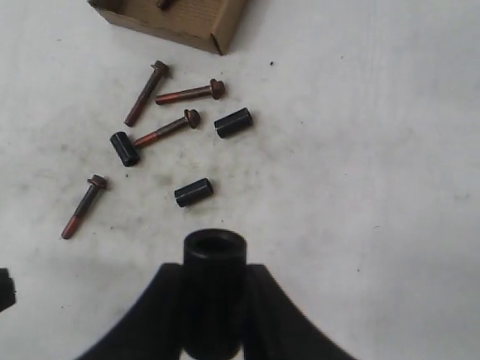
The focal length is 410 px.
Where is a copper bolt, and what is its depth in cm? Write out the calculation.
Location: (160, 72)
Endpoints: (125, 123), (164, 63)
Span in pixels = √((164 − 125)² + (123 − 63)²) = 72 px
Real span ≈ 7.3 cm
Distance from the camera = focal length × real span / span in pixels = 410 × 7.3 / 72 = 41.6 cm
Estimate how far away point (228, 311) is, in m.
0.108
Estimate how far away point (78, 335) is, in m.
0.405
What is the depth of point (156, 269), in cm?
39.2
